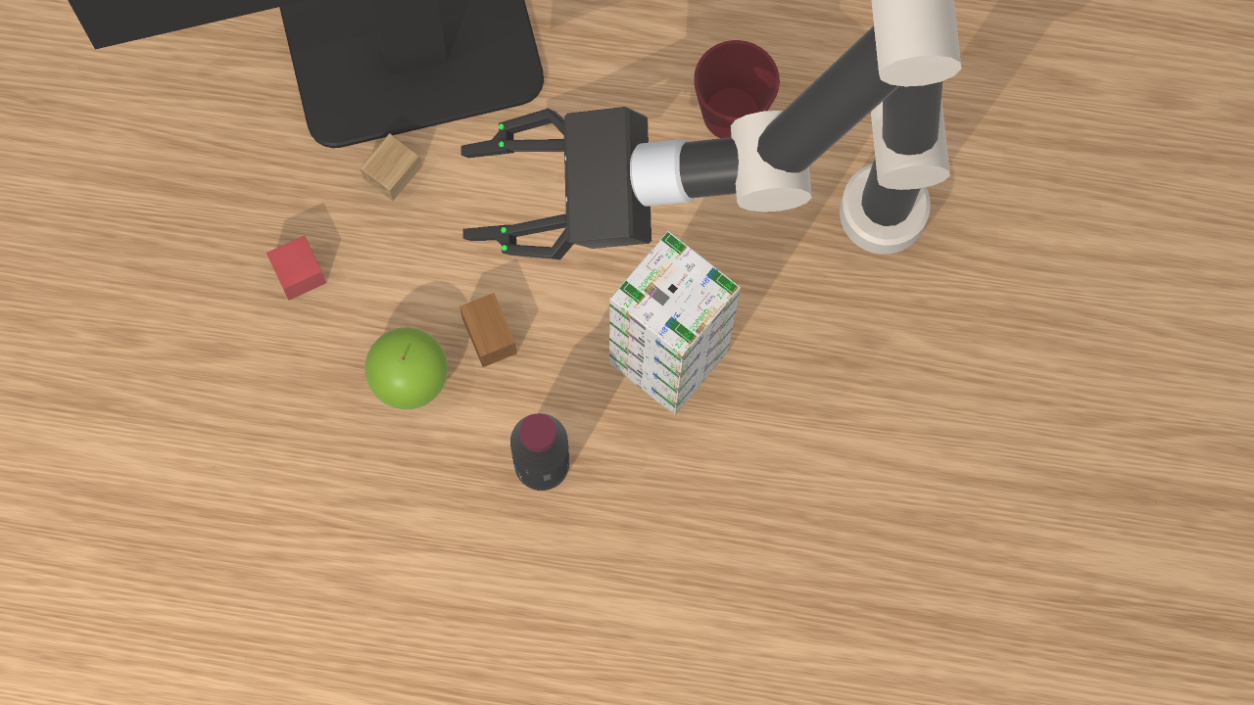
How far does the block at (x=391, y=166) lie from the point of view of this shot? Answer in a sentence.
Relative to the camera, the block at (x=391, y=166) sits at a depth of 6.8 ft.

How far apart are the bottle at (x=540, y=451) and the block at (x=391, y=166) in real space, point to point? Answer in a sentence.
The real-world distance between the bottle at (x=540, y=451) and the block at (x=391, y=166) is approximately 1.1 ft.

What's the length of the vector from the box at (x=671, y=322) to the spot at (x=1181, y=433)? Answer in a sentence.
The direct distance between the box at (x=671, y=322) and the spot at (x=1181, y=433) works out to 1.7 ft.

